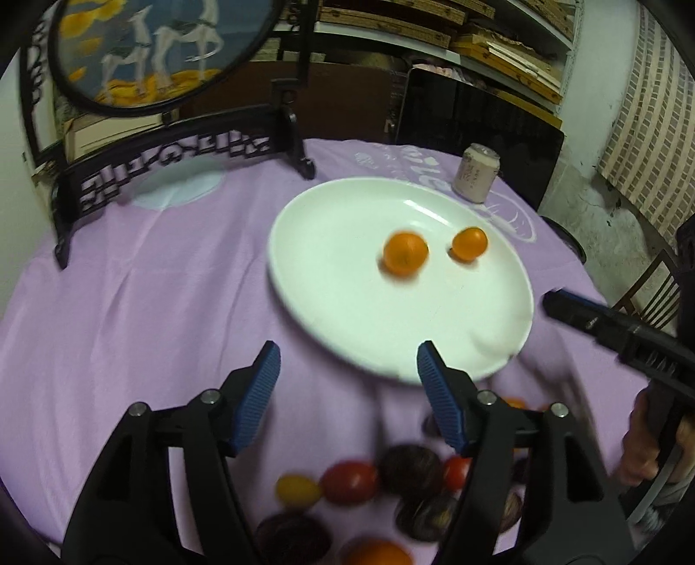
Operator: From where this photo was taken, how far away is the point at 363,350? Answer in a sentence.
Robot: The point at 363,350 sits 18.3 cm from the camera.
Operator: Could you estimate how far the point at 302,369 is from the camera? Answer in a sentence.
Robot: The range from the camera to the point at 302,369 is 17.7 cm.
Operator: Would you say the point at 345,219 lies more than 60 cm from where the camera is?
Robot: nope
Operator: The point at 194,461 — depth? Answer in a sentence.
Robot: By my estimate, the point at 194,461 is 4.7 cm from the camera.
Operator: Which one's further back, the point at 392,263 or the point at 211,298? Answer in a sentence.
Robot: As for the point at 392,263 and the point at 211,298, the farther away is the point at 392,263.
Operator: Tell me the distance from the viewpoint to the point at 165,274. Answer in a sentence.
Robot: The distance between the lens and the point at 165,274 is 21.1 cm.
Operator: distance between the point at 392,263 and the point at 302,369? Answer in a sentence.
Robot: The vector from the point at 392,263 to the point at 302,369 has a length of 11.9 cm.
